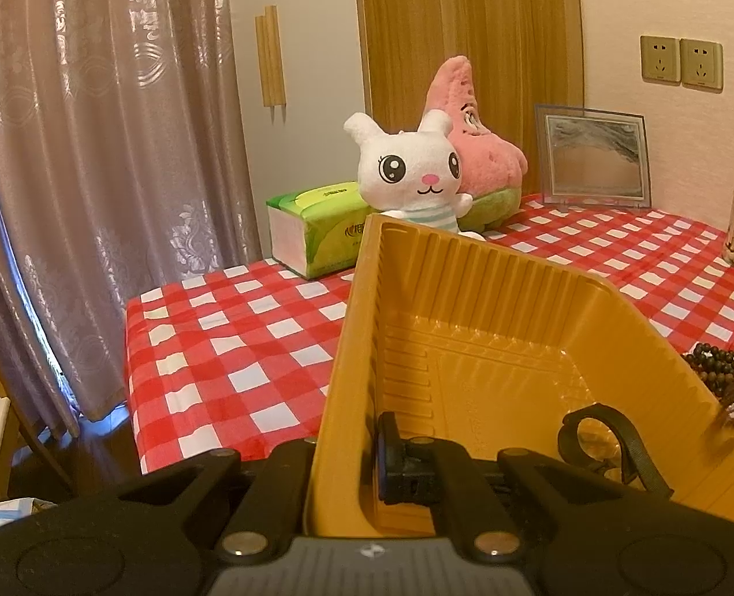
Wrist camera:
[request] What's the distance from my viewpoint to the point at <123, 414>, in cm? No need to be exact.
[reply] 135 cm
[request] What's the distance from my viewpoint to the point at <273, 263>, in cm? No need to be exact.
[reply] 52 cm
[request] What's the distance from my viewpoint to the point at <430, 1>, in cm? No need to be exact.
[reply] 51 cm
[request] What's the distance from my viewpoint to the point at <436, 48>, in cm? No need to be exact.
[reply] 55 cm
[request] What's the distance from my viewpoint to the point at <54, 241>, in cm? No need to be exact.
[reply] 104 cm
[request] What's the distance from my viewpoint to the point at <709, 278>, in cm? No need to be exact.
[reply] 42 cm
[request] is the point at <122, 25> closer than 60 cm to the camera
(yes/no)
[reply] no
